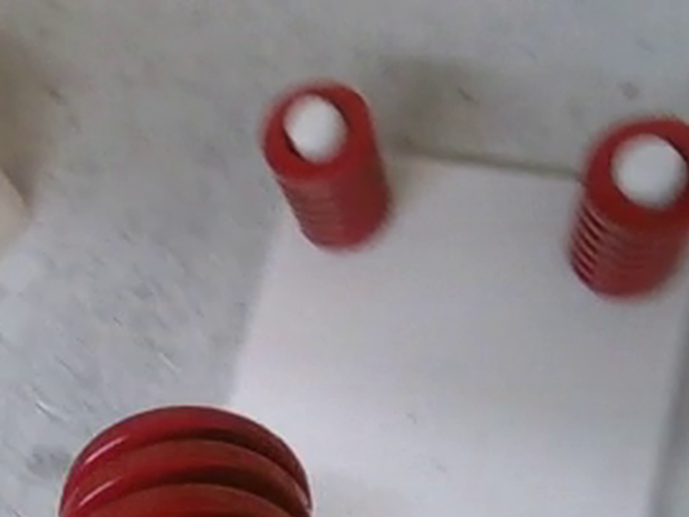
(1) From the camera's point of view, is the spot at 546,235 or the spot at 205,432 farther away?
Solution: The spot at 546,235.
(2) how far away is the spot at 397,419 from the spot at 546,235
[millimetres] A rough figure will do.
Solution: About 72mm.
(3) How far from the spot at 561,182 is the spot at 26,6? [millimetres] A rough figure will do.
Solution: About 210mm.
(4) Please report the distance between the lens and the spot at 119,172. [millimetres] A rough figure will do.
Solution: About 344mm.
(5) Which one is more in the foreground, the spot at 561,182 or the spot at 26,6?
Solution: The spot at 561,182.
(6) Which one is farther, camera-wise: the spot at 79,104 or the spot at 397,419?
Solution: The spot at 79,104.
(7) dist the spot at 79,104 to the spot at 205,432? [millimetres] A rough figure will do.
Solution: About 276mm.
